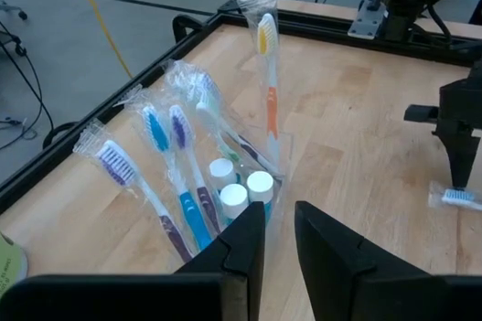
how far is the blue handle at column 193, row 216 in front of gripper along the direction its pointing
9.3 centimeters

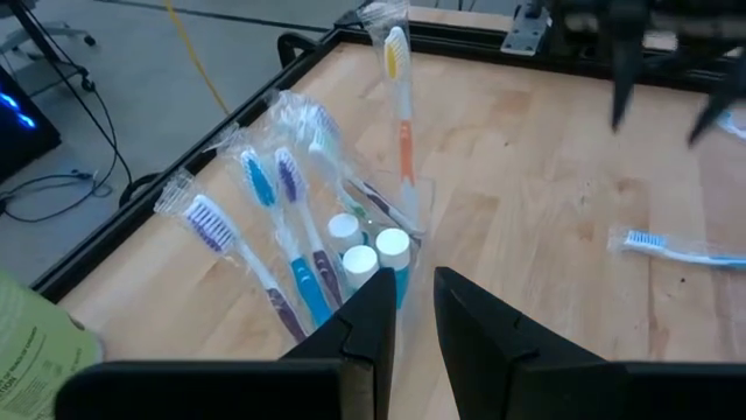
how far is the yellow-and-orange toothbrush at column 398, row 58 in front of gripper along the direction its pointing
15.4 centimeters

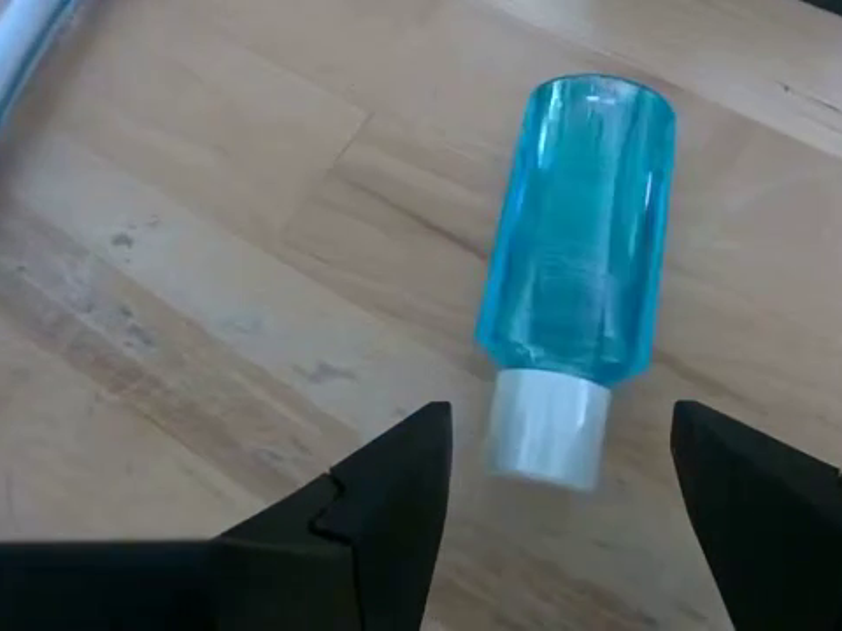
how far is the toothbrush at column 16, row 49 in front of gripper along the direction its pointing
7.5 centimeters

